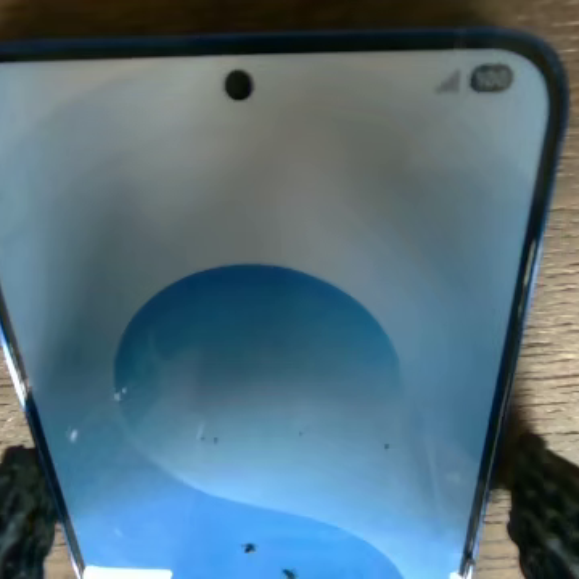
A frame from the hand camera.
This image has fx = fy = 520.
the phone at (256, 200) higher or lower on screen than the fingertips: higher
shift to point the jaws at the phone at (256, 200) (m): 0.003 to the left and 0.054 up
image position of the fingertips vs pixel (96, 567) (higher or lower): higher
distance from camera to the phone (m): 0.064
